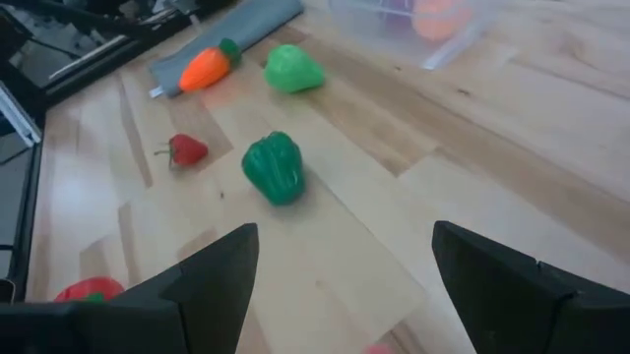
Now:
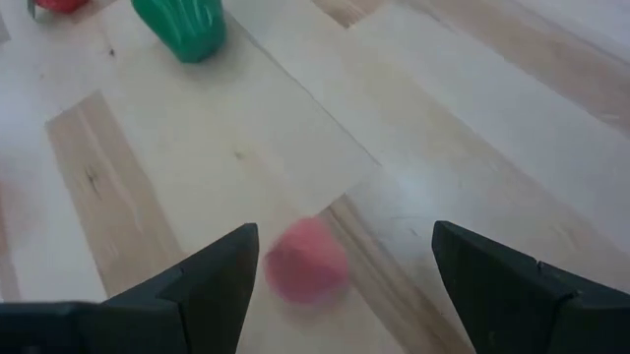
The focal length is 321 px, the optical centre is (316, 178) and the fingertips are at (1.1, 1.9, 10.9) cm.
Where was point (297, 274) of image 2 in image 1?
out of view
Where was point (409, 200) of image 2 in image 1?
[455, 323]
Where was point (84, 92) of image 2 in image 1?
[204, 226]
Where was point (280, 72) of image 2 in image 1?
[347, 214]
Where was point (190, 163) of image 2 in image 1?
[282, 289]
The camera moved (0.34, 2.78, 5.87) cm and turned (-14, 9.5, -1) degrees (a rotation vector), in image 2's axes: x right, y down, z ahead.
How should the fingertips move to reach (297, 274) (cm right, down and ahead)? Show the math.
Match in image 1: out of view, so can't triangulate
Depth ≈ 11.6 cm
Right of the camera = (x - centre x) * depth / focal length = (297 - 316) * 11.6 / 321 = -0.7 cm
Down from the camera = (y - centre y) * depth / focal length = (274 - 178) * 11.6 / 321 = 3.5 cm
Offset = (right, down, depth) - fingertips = (-0.7, 3.5, 11.6) - (1.1, 1.9, 10.9) = (-1.8, 1.6, 0.7) cm
Between the fingers? maybe
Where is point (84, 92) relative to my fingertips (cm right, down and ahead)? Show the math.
Match in image 1: (204, 226)
Lens distortion: small
With the camera's turn undone = (204, 226) rotated by (14, -9.5, 1) degrees = (141, 145)
Disparity in x = 141 - 84 = 57 px
Pixels from centre = 141 - 316 = -175 px
Depth = (focal length * move right - pixels from centre * move ahead) / disparity = (321 * 0.34 - (-175) * 5.87) / 57 = (109.14 - (-1027.25)) / 57 = 1136.39 / 57 = 19.9 cm
Right of the camera ≈ -14.6 cm
Down from the camera ≈ -5.4 cm
Offset = (right, down, depth) - fingertips = (-14.6, -5.4, 19.9) - (1.1, 1.9, 10.9) = (-15.7, -7.3, 9.0) cm
Between the fingers? no
